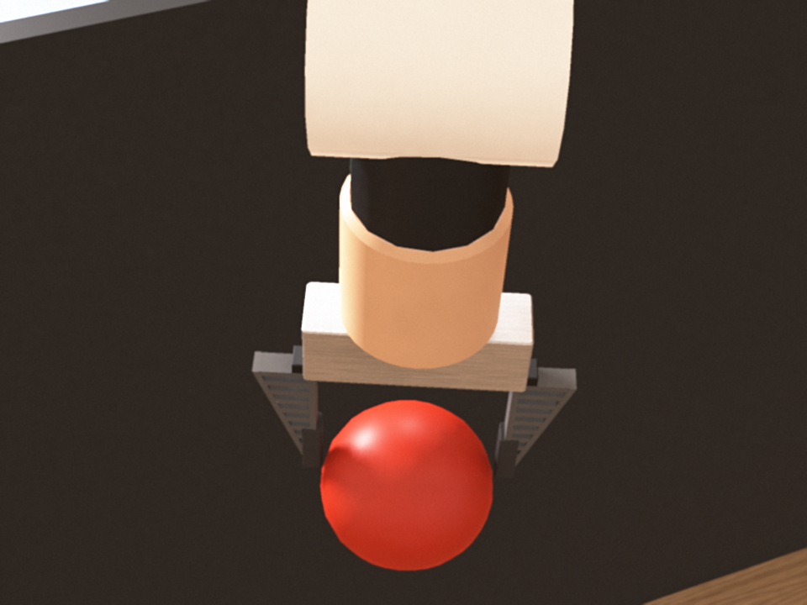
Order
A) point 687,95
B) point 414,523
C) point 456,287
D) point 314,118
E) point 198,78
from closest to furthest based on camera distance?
point 314,118, point 456,287, point 414,523, point 198,78, point 687,95

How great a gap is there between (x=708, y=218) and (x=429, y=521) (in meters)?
0.65

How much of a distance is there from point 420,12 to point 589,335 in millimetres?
854

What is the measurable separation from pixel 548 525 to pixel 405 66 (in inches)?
44.52

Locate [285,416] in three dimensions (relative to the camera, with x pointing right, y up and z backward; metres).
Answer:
(-0.054, -0.052, -0.625)

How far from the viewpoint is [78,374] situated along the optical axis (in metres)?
1.05

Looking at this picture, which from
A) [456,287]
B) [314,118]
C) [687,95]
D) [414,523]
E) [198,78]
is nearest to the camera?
[314,118]

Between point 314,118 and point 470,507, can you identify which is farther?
point 470,507

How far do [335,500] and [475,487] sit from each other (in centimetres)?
6.5

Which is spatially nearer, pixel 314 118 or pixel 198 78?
pixel 314 118

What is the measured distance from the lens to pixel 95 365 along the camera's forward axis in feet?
3.44

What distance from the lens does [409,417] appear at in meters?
0.64

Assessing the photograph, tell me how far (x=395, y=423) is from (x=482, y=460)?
0.151 feet

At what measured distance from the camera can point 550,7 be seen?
438mm

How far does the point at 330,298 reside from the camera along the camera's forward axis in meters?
0.58

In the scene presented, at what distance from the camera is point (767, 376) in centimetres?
144.5

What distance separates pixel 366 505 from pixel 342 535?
0.093 feet

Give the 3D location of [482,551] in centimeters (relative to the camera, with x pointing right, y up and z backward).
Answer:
(8.6, -27.2, -150.1)

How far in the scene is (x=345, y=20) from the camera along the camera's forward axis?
0.44m

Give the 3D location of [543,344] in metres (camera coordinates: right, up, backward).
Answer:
(0.127, -0.039, -1.250)

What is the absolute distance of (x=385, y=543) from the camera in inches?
24.82

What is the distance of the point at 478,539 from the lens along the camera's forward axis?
1478mm

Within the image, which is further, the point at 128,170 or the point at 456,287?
the point at 128,170
